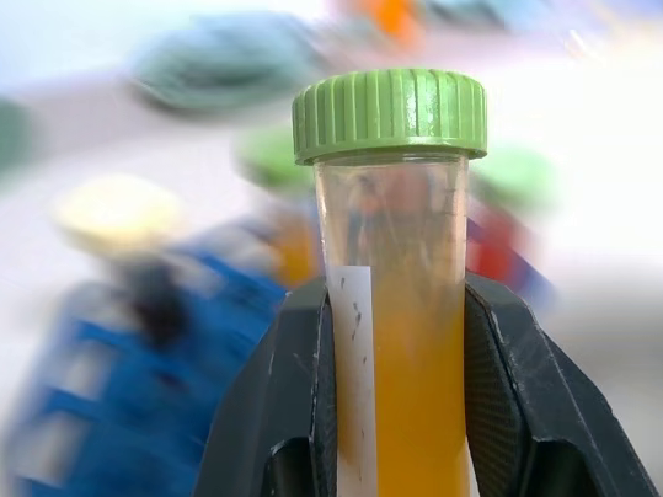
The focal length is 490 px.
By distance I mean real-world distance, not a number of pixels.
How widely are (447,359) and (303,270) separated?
0.167 meters

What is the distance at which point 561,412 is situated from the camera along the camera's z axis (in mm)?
59

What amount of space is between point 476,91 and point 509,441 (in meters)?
0.053

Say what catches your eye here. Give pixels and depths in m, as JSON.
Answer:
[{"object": "yellow test tube", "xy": [404, 320], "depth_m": 0.077}]

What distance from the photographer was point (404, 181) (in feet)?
0.249

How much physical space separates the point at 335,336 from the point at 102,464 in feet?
0.506

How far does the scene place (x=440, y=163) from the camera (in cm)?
7.7

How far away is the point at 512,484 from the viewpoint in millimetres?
61

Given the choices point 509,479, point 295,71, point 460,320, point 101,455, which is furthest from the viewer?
point 295,71

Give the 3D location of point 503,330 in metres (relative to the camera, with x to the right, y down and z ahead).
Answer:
(0.026, 0.012, 0.072)

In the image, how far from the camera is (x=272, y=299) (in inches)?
9.83

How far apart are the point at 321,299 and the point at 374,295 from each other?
0.011 meters

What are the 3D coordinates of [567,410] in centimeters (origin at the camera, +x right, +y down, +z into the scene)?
(3.0, 2.0, 6.0)

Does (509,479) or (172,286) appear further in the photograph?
(172,286)

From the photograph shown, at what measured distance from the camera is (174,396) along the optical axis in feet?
0.694

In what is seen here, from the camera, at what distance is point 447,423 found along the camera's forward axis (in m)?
0.081

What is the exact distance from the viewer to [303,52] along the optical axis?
0.501 meters

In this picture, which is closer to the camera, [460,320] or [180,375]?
[460,320]
